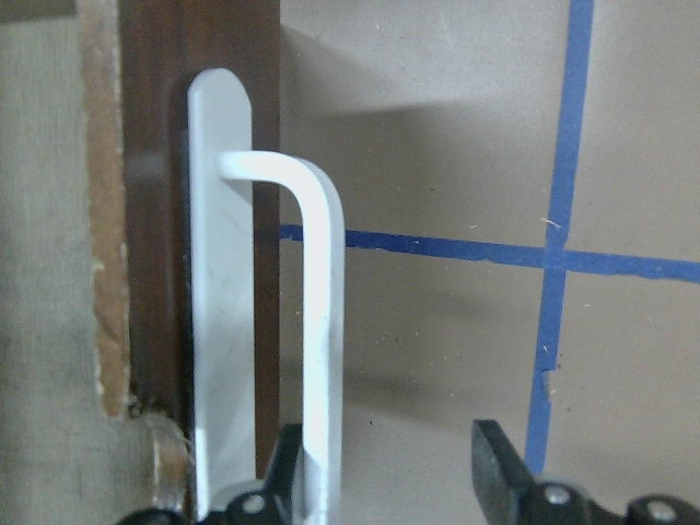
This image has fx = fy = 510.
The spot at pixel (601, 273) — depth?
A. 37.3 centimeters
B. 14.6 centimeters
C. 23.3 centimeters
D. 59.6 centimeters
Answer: C
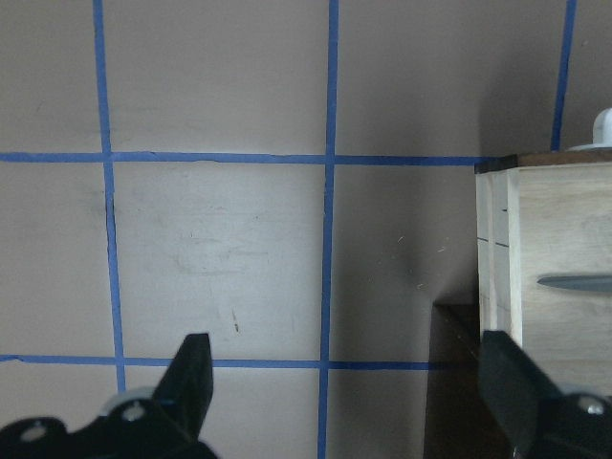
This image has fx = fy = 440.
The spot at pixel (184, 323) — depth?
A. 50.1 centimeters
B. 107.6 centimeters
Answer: A
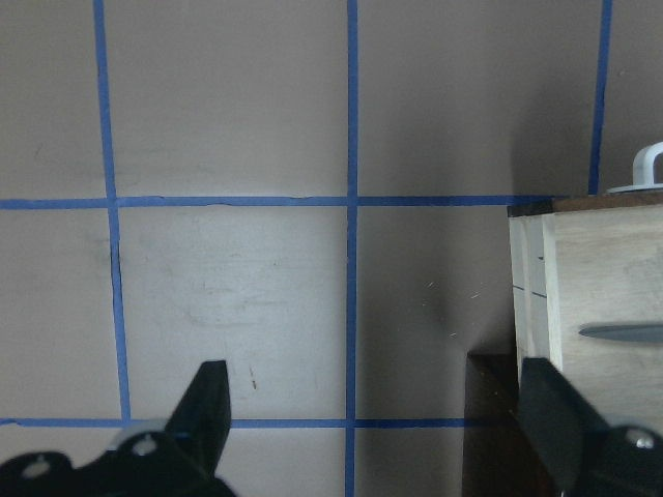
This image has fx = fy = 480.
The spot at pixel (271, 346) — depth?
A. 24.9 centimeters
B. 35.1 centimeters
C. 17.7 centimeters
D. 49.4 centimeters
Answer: D
